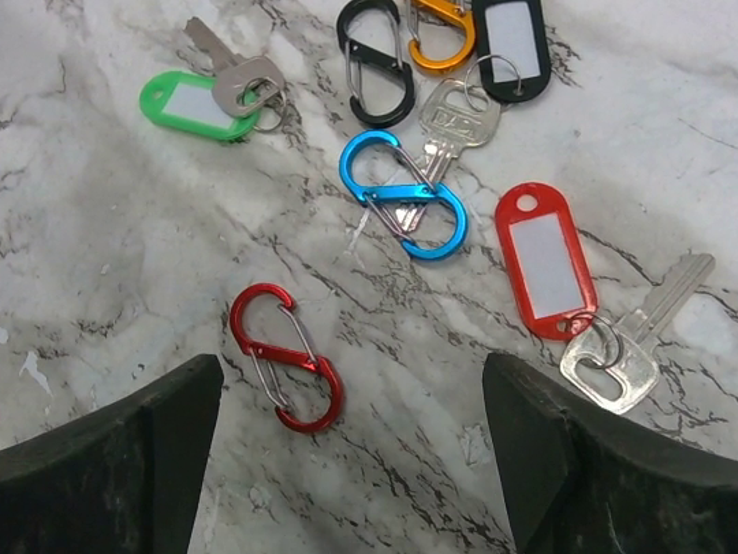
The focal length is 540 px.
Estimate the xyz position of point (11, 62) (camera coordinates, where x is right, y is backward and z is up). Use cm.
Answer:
(-15.0, -22.8, 9.0)

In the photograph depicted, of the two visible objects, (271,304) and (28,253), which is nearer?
(271,304)

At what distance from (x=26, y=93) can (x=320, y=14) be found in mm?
127

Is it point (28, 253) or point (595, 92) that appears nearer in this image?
point (595, 92)

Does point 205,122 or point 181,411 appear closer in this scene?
point 181,411

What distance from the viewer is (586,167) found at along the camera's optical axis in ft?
0.538

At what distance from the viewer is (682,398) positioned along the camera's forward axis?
0.144 meters

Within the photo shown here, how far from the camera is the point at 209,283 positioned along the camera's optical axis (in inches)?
7.27

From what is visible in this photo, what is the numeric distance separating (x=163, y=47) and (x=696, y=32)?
0.612 ft

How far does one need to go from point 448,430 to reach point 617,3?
145mm

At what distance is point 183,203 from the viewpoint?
194 mm

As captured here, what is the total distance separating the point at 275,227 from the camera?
184 mm

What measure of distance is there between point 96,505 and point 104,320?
0.124m

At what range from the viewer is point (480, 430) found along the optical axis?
6.08 inches

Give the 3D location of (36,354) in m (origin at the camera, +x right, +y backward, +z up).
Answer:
(-0.121, -0.195, -0.028)

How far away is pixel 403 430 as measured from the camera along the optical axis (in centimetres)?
15.9

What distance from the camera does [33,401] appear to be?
0.191 m
